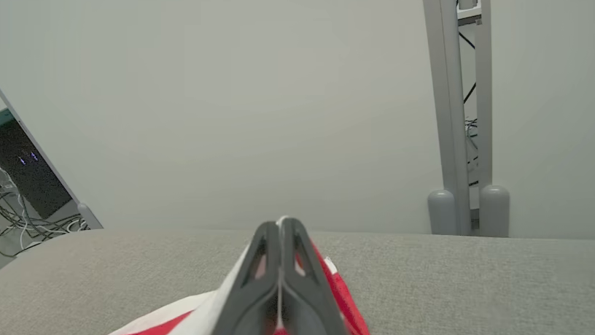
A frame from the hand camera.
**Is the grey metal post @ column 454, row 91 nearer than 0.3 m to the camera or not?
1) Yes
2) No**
2

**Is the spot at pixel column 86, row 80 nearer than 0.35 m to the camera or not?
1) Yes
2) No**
2

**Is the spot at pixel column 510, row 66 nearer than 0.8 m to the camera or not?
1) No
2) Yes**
2

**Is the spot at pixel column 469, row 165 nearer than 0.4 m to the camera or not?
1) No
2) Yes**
1

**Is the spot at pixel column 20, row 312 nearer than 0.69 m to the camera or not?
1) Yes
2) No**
1

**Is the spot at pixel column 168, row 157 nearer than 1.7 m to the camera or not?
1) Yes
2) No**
1

